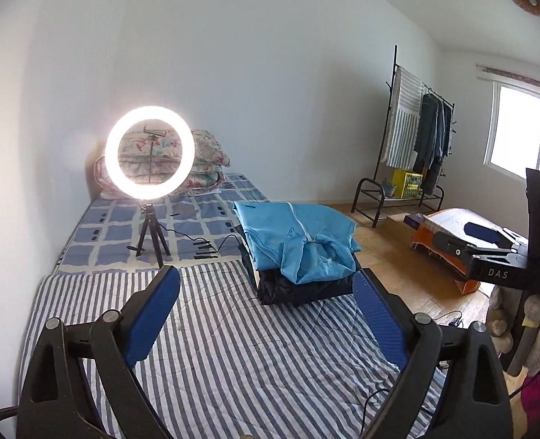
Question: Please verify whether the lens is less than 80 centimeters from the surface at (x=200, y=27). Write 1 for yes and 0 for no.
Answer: 0

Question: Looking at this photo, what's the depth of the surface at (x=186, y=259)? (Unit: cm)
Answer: Roughly 72.0 centimeters.

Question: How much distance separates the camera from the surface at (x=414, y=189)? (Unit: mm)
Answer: 2111 millimeters or so.

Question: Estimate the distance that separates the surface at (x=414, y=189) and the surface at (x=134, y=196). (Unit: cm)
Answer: Straight line: 247.4 centimeters.

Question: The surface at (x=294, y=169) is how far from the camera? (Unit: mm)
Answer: It's roughly 1951 millimeters from the lens.

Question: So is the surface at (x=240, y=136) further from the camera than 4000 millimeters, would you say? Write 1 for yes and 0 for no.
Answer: 0

